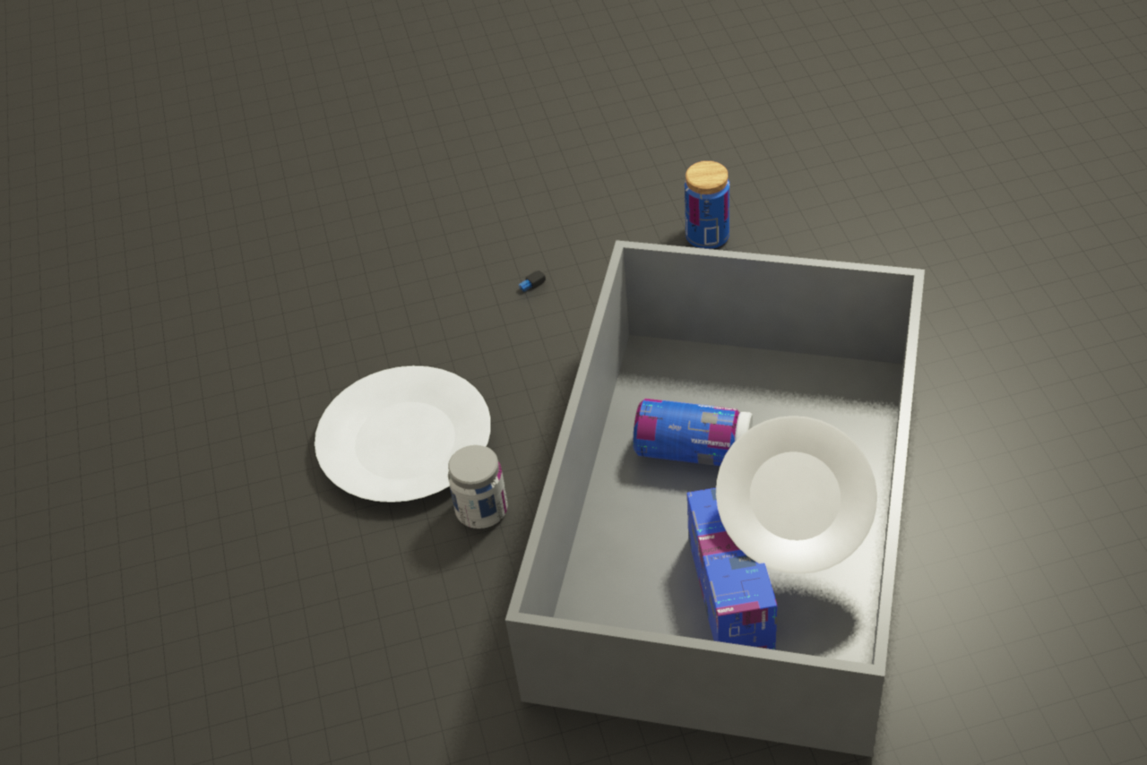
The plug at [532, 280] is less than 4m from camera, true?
yep
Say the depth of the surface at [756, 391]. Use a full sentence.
The estimated depth of the surface at [756, 391] from the camera is 2.04m.
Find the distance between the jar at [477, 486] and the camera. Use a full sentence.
The distance from the camera to the jar at [477, 486] comes out to 1.86m.
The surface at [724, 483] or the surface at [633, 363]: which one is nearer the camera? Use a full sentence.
Of the surface at [633, 363] and the surface at [724, 483], the one nearer the lens is the surface at [724, 483].
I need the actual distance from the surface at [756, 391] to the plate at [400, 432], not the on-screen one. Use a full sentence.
The vector from the surface at [756, 391] to the plate at [400, 432] has a length of 0.48m.
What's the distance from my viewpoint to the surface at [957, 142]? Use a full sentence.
The distance from the camera to the surface at [957, 142] is 2.35m.
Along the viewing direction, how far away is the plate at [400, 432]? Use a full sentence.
The camera is separated from the plate at [400, 432] by 2.04m.
